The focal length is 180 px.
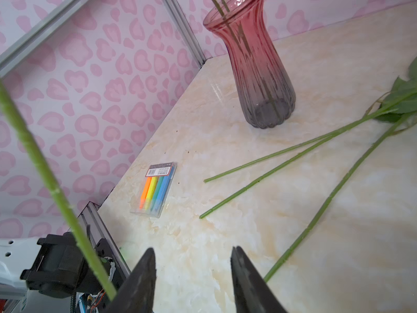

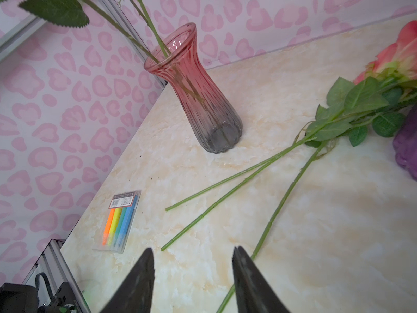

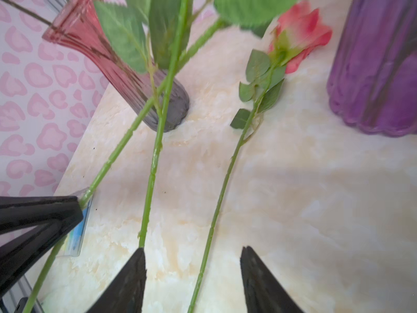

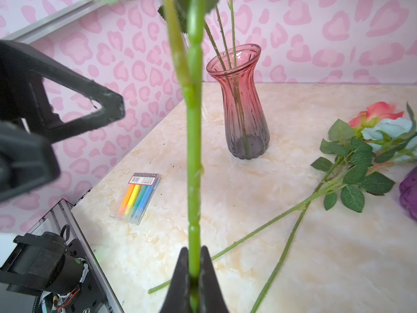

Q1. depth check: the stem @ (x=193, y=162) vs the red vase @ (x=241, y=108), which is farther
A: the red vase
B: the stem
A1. A

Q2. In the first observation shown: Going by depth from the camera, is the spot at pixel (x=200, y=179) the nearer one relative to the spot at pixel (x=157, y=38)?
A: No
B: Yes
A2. B

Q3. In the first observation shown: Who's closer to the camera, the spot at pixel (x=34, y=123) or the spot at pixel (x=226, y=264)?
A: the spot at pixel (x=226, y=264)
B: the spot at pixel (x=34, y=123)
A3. A

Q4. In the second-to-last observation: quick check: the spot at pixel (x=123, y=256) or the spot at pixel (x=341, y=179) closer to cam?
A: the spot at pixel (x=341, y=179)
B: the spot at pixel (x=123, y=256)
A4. A

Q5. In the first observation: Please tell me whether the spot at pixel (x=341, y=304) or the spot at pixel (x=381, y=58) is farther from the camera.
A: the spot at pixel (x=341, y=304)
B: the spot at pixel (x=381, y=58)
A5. B

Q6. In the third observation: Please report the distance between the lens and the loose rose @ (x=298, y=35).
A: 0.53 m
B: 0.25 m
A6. B

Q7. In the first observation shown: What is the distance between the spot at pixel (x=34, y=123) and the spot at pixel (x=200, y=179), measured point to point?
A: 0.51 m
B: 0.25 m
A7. A

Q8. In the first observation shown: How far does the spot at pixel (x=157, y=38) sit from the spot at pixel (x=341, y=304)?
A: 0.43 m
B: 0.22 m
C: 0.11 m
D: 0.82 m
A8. D

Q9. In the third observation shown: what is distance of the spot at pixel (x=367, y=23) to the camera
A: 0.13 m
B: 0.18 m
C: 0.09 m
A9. A

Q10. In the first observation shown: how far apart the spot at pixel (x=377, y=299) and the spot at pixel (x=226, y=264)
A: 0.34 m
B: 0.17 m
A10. B

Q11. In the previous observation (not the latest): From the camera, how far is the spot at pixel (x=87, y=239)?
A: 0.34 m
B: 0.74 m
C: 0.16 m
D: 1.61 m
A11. A

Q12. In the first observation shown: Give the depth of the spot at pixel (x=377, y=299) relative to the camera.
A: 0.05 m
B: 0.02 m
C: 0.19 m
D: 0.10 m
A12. C

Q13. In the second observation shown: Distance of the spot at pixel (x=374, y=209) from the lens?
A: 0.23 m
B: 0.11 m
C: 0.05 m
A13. A

